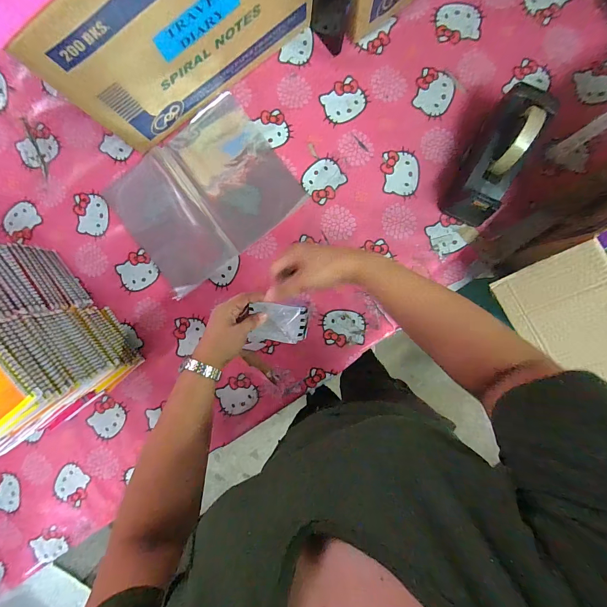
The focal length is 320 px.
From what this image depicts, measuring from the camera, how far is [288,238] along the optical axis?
0.615 m

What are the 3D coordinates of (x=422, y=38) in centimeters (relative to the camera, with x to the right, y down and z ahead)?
(21.8, -48.7, 58.2)

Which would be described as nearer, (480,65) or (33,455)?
(480,65)

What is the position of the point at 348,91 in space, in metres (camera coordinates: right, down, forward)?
(0.085, -0.398, 0.596)

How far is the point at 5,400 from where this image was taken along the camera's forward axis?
38.5cm

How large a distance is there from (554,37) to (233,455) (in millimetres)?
1558

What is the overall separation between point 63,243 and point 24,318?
0.230m

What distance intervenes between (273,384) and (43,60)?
564 millimetres

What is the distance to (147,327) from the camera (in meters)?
0.631

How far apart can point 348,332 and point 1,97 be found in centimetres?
82.4

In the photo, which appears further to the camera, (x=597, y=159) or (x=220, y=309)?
(x=597, y=159)

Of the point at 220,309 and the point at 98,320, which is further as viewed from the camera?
the point at 98,320

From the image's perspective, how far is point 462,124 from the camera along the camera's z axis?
0.585 meters

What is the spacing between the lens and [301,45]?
592 mm

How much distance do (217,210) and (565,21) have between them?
27.93 inches

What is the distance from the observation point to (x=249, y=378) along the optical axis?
2.056ft

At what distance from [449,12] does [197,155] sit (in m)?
0.532

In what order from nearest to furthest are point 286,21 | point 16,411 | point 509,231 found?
point 16,411, point 286,21, point 509,231

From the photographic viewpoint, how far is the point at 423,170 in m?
0.595

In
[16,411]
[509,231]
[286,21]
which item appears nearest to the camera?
[16,411]

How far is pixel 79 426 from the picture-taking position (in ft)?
2.113

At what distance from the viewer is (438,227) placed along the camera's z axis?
599 mm

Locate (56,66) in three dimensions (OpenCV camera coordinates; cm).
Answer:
(-29.8, -28.5, 38.2)
